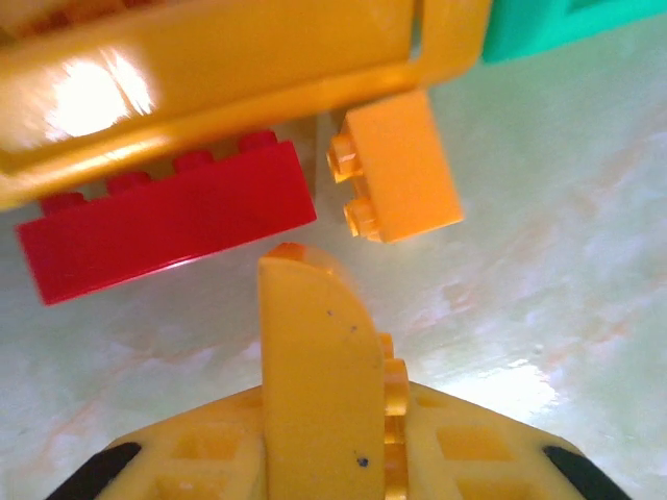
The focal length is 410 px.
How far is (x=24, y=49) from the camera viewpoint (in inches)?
2.88

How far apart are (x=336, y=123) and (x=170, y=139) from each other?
5.2 centimetres

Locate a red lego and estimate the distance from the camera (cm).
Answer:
[167,224], 9.0 cm

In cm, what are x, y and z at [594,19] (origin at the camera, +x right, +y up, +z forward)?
(5.9, 5.2, 9.1)

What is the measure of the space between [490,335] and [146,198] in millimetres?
106

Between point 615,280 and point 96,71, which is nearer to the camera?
point 96,71

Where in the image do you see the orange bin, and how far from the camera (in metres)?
(208, 73), 0.081 metres

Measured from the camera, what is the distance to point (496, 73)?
0.125 m

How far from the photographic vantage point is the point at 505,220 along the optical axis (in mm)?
127

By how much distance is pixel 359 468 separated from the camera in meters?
0.069

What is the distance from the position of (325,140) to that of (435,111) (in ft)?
0.113

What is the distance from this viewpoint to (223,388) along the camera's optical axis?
0.407 feet

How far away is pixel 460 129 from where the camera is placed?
125 millimetres

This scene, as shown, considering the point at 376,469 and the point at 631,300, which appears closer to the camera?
the point at 376,469

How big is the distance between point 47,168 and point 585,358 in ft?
0.515

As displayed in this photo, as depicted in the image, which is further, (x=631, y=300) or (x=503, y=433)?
(x=631, y=300)

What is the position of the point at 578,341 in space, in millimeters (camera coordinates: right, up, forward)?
(79, -29, 130)

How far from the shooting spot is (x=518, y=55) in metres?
0.095

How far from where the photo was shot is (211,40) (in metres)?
0.078
